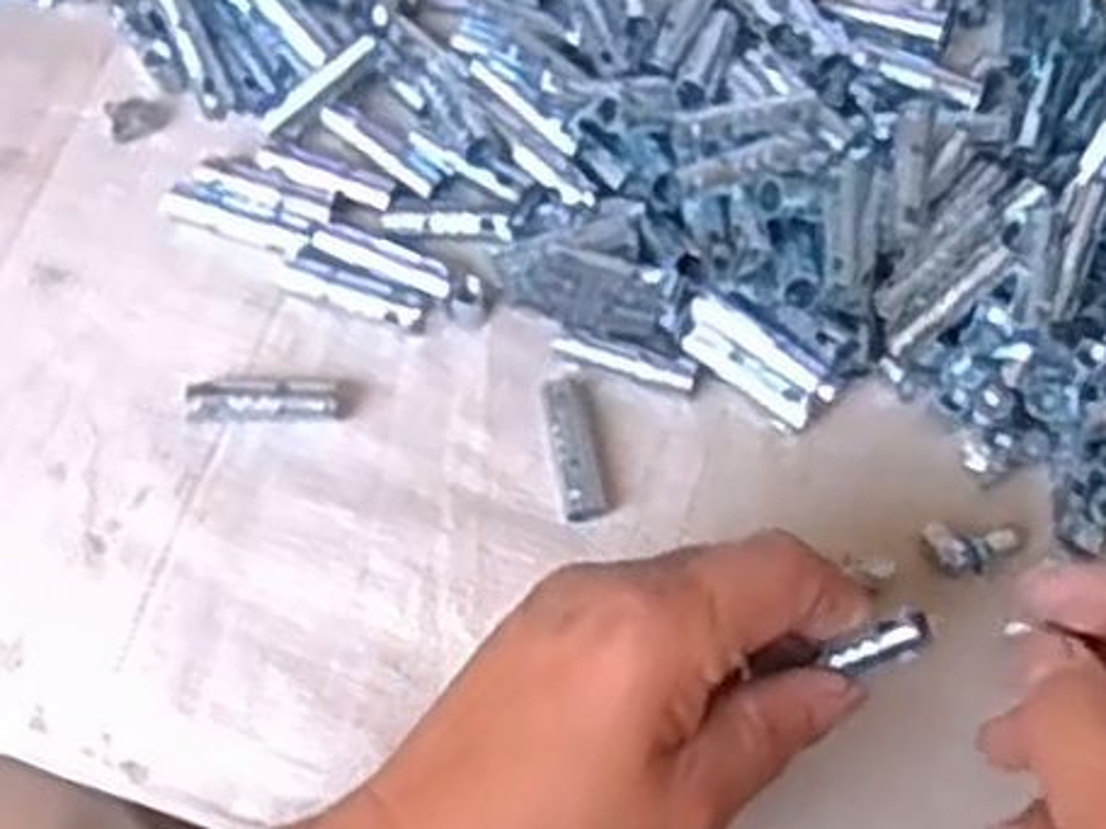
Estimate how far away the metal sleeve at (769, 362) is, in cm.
48.4
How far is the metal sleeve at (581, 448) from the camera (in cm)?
47.7
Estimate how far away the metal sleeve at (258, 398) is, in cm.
47.2
